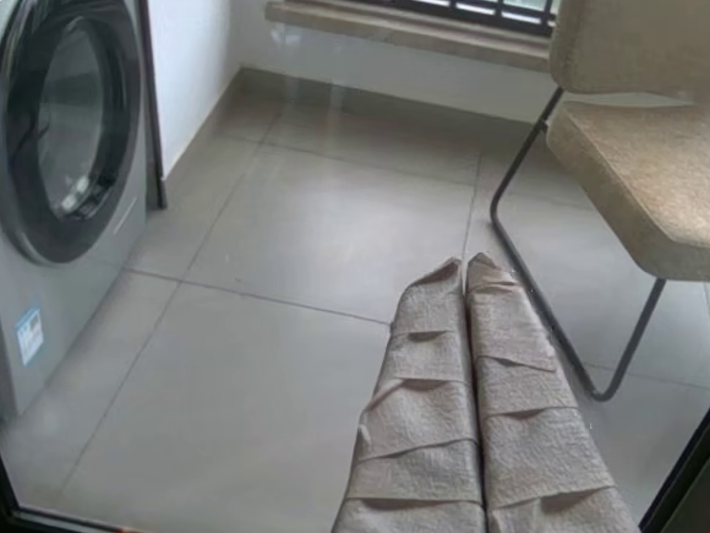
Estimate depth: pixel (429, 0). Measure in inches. 75.7 inches
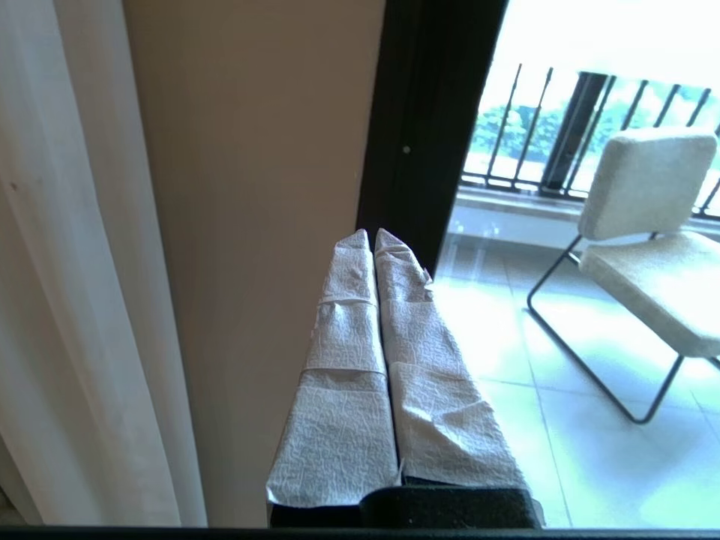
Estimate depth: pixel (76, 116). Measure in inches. 13.5 inches
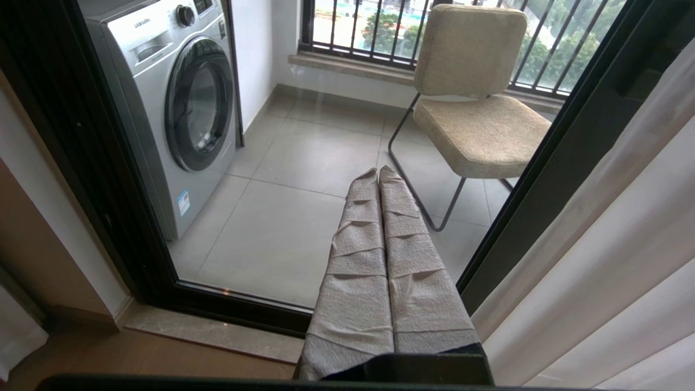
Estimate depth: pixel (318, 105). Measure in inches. 79.4 inches
